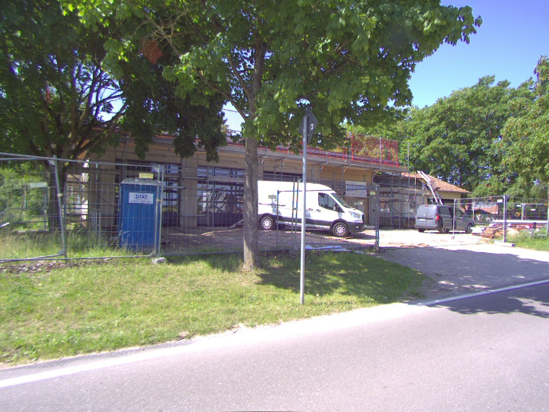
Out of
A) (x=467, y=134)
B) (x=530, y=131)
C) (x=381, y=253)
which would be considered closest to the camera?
(x=381, y=253)

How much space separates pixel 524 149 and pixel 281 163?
13.2 meters

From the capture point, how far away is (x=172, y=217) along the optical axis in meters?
19.4

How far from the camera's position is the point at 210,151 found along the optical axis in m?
12.8

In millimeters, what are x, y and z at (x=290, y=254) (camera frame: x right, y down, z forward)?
(388, 1175, 8475)

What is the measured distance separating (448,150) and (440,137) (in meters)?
1.99

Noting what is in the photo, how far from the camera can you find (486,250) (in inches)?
452

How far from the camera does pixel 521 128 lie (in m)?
15.5

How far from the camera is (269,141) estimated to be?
9.08 m

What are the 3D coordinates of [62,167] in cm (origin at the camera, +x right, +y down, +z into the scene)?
(-712, -124, 1116)

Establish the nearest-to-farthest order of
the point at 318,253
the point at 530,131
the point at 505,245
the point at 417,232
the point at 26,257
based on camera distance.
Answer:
the point at 26,257
the point at 318,253
the point at 505,245
the point at 530,131
the point at 417,232

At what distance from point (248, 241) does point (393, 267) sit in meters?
3.58

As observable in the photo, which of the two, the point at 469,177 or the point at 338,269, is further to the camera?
the point at 469,177

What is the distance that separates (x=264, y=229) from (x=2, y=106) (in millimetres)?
10857

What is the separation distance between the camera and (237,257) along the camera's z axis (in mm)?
7403

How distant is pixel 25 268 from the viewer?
586cm

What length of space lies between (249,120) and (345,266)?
4.17 meters

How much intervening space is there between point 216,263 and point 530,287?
6.24 m

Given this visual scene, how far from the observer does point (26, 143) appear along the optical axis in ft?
35.4

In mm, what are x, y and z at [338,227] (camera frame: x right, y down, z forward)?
(2975, 952, 15942)

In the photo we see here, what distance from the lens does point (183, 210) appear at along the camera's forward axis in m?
19.5

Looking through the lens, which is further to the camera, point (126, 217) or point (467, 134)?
point (467, 134)

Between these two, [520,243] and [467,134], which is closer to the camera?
[520,243]
